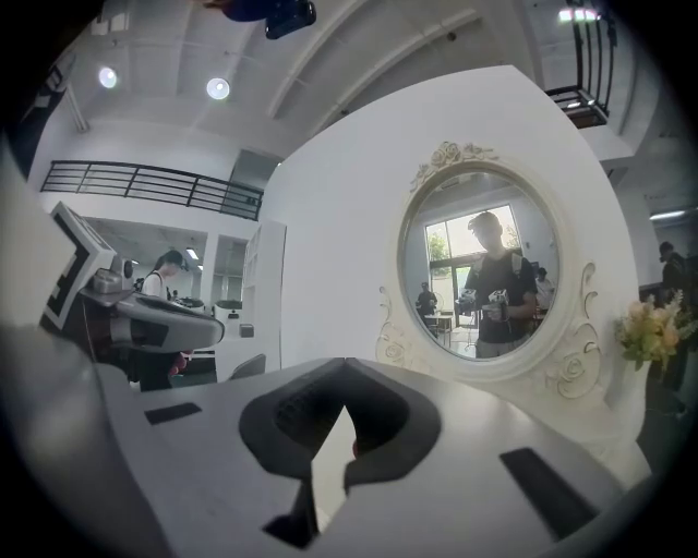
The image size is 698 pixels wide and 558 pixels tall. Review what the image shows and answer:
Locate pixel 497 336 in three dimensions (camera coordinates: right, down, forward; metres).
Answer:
(0.371, 0.144, 0.318)

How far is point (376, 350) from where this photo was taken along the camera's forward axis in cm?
55.8

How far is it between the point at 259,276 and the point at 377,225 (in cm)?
113.7

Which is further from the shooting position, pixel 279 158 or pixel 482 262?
pixel 279 158

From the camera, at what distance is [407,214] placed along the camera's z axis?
0.511 meters

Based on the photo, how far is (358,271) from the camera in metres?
0.692

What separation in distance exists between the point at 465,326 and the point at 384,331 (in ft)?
0.852

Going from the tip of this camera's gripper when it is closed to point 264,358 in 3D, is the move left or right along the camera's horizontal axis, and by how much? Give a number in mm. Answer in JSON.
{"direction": "left", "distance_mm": 473}

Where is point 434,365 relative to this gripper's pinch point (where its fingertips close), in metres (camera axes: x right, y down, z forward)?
(0.243, 0.189, 0.290)

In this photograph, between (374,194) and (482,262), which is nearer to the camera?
(482,262)

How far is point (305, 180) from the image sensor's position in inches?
49.07

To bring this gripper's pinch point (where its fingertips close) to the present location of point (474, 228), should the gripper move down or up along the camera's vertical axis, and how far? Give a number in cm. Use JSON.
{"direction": "up", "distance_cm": 19.3}

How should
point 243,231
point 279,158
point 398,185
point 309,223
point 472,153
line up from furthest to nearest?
point 279,158
point 243,231
point 309,223
point 398,185
point 472,153

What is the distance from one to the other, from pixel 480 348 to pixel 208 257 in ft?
10.862

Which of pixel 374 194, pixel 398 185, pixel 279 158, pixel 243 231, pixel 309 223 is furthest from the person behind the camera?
pixel 279 158

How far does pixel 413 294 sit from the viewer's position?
1.642 ft

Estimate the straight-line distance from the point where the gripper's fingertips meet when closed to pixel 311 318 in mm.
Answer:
923

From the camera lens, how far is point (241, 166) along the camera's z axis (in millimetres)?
2773

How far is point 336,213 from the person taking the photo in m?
0.850

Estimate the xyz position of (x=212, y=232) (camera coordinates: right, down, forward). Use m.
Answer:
(-2.320, -0.778, 2.260)

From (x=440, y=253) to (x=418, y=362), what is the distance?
1.103ft

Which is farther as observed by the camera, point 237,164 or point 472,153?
point 237,164

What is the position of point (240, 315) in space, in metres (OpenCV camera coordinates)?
(-1.500, 0.508, 2.002)

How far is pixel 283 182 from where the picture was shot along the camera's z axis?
180.1 centimetres

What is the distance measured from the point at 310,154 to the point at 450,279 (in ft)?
5.108

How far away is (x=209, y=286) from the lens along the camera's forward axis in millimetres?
2229

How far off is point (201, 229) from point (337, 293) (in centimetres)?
292.0
